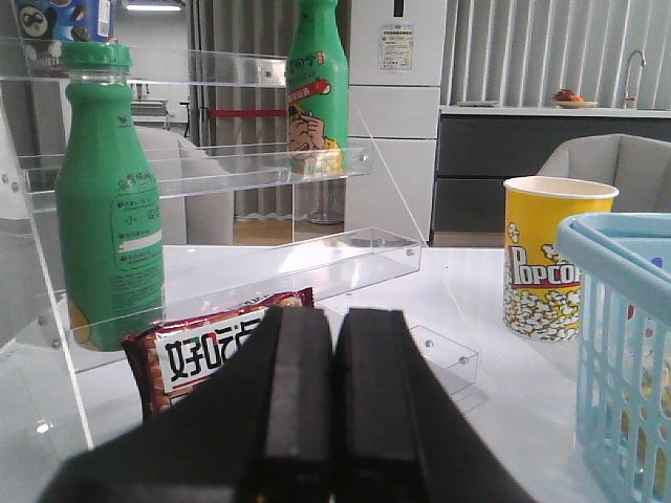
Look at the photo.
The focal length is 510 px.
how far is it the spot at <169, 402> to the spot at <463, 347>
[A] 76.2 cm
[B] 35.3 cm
[B]
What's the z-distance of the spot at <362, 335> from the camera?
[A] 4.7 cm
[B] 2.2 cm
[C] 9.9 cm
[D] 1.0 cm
[C]
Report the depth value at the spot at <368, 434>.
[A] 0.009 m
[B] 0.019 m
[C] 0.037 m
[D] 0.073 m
[D]
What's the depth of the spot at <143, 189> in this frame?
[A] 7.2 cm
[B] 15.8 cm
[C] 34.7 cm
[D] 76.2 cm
[C]
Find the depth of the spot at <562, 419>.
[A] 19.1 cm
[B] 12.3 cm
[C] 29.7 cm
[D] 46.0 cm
[D]
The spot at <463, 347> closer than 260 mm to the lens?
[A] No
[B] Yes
[A]
